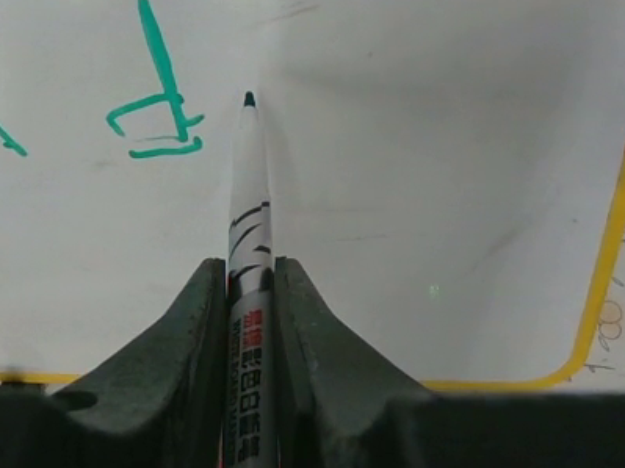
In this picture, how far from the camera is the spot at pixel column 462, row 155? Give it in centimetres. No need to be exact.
about 21 cm

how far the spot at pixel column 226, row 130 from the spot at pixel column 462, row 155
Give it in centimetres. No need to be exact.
about 7 cm

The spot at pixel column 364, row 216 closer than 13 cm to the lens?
no

